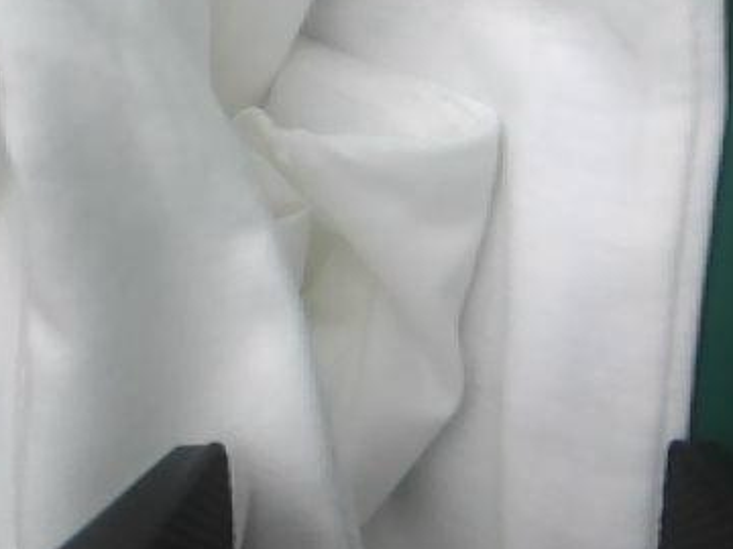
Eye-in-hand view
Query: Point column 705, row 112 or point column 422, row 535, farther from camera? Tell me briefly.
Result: It's point column 422, row 535.
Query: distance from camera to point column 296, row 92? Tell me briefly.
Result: Point column 296, row 92 sits about 153 millimetres away.
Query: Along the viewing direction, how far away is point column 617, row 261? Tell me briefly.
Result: 126 millimetres from the camera.
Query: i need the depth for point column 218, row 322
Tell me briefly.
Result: About 133 millimetres.
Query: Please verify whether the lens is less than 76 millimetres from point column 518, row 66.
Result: No.
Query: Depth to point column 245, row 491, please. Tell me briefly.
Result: It's 131 millimetres away.
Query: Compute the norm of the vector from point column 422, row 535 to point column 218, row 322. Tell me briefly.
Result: 45 millimetres or so.
